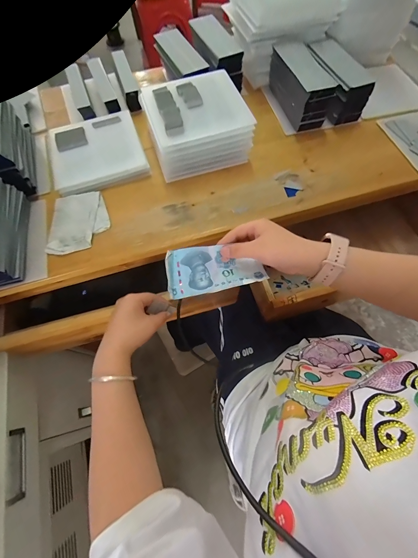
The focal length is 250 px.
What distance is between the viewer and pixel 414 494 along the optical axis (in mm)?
147

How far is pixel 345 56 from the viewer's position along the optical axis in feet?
1.530

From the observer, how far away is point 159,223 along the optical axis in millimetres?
414

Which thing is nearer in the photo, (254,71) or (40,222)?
(40,222)

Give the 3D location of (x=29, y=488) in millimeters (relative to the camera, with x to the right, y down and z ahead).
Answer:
(-315, 366, 437)

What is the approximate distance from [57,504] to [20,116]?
2.536 feet

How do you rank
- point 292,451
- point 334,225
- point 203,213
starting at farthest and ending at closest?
point 334,225 > point 203,213 > point 292,451

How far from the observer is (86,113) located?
0.508 m

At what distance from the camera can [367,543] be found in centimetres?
13.9

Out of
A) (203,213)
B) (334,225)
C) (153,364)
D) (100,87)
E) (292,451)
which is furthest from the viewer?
(153,364)

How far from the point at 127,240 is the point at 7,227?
6.54 inches

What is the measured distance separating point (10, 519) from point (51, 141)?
0.637m

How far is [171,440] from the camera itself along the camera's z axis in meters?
0.932

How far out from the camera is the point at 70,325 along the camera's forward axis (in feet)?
1.357

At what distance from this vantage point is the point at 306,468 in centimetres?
18.0

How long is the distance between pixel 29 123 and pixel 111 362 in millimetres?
536

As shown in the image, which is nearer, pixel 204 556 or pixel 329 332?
pixel 204 556

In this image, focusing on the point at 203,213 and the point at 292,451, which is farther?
the point at 203,213

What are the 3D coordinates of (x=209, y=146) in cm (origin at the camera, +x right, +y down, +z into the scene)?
(0.0, -21.7, 41.0)

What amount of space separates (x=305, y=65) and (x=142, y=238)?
429 mm

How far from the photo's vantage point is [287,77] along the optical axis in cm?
46.5

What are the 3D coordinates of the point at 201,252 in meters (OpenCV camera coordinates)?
(-0.010, -0.037, 0.348)

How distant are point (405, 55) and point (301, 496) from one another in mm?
2893
